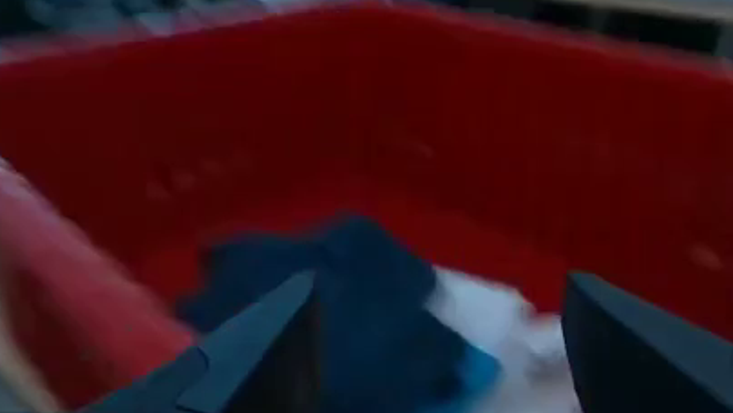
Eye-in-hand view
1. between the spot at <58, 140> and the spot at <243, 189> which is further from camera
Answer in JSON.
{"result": "spot at <243, 189>"}
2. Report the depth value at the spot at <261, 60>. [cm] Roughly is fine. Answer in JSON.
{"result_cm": 50}
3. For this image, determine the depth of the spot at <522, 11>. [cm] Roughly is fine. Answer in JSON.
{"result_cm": 223}
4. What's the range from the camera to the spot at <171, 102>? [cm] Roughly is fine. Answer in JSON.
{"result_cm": 46}
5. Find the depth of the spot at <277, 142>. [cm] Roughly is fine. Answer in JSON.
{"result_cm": 53}
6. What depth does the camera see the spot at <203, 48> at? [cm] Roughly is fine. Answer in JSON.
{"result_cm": 47}
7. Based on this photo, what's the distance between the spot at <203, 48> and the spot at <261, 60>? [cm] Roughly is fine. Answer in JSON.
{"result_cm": 5}
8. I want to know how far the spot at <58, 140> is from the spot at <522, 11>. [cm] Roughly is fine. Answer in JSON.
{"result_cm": 211}
